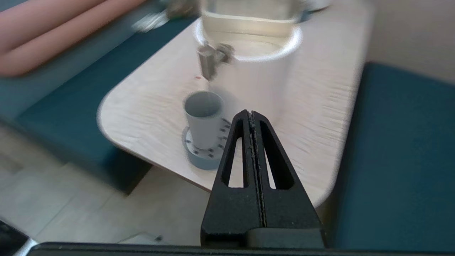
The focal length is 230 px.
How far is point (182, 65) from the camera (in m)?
0.765
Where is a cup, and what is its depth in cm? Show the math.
Pixel: (203, 104)
Edges: (203, 91), (203, 149)
Apparent span = 149 - 91 = 58 px
Real span ≈ 12.4 cm
Depth = focal length × real span / apparent span = 230 × 12.4 / 58 = 49.2 cm
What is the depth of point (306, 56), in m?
0.789
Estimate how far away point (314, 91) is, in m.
0.684
